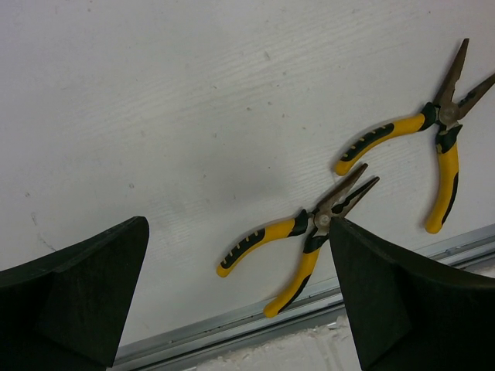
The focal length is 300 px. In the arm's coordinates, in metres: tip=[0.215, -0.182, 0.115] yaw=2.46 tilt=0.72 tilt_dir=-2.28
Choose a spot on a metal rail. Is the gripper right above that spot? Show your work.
Metal rail: at (232, 328)
Spot straight below the gripper: (240, 186)
Gap right in the image ≈ -0.009 m
Gap up in the image ≈ -0.140 m
Image right, in the arm's axes = (cos(yaw), sin(yaw)) = (cos(2.46), sin(2.46)) = (-0.777, 0.630)
Image up, in the arm's axes = (-sin(yaw), cos(yaw)) = (-0.630, -0.777)
Move = gap right * image right + gap up * image up = -0.009 * (-0.777, 0.630) + (-0.140) * (-0.630, -0.777) = (0.095, 0.103) m
Target = tip + move = (0.215, -0.182) + (0.095, 0.103) = (0.310, -0.079) m
Distance to move = sqrt(0.095^2 + 0.103^2) = 0.140 m
Lined up (within 0.02 m)? 0.140 >= 0.02, so no
